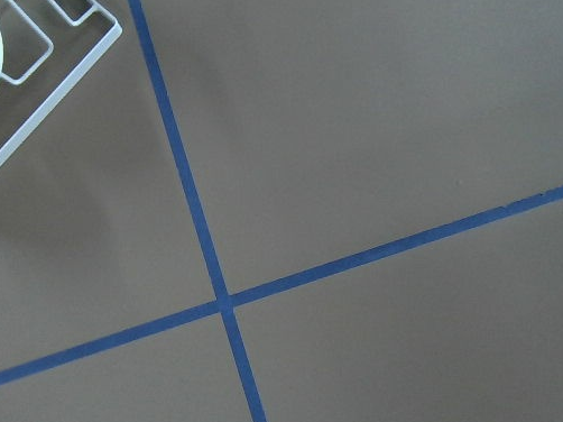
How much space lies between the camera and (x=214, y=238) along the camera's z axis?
0.411 meters

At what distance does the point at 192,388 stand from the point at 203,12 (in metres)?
0.304

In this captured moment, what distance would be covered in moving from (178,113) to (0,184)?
0.501ft

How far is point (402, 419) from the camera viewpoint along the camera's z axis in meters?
0.391

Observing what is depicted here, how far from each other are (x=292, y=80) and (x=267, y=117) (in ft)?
0.122

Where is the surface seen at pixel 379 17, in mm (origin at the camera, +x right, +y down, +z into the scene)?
(82, -161, 439)

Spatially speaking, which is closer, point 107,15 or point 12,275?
point 12,275

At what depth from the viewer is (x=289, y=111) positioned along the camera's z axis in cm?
42.7

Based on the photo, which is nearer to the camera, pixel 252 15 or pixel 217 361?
pixel 217 361

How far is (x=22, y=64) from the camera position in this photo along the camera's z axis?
0.430 meters

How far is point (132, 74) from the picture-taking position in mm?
431

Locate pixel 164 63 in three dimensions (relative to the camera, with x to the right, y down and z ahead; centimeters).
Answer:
(-9.6, -12.1, 43.3)

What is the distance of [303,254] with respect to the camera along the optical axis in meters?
0.409

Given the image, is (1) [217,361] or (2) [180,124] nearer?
(1) [217,361]

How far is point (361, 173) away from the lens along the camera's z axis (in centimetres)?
41.9

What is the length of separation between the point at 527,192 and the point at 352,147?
0.471 feet

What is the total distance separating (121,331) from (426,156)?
0.909ft

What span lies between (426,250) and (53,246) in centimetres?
29.4

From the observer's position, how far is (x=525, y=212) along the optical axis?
41.5cm

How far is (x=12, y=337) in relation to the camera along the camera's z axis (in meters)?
0.399

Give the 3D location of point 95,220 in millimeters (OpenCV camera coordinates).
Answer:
(-147, 8, 413)
